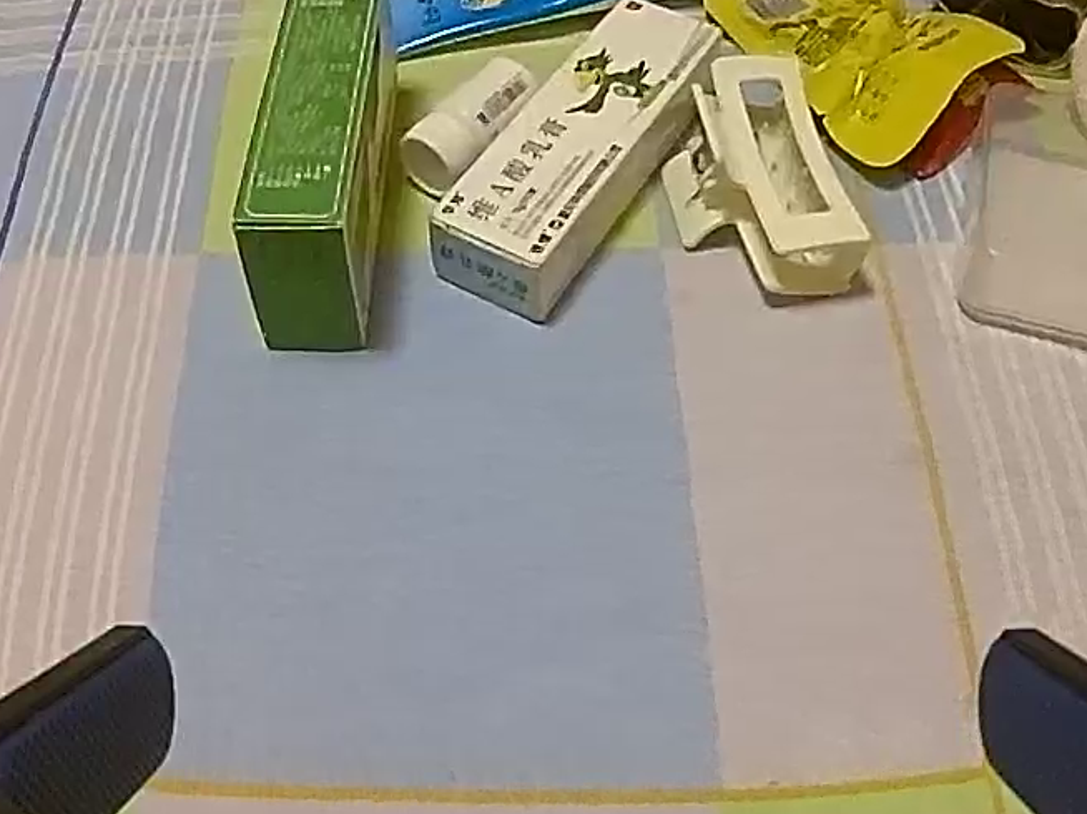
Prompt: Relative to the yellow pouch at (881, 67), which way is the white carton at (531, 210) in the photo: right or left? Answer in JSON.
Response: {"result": "left"}

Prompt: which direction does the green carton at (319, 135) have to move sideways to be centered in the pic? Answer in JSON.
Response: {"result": "right"}

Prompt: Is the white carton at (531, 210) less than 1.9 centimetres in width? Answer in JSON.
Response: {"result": false}

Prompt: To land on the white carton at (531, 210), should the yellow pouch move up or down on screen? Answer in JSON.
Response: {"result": "down"}

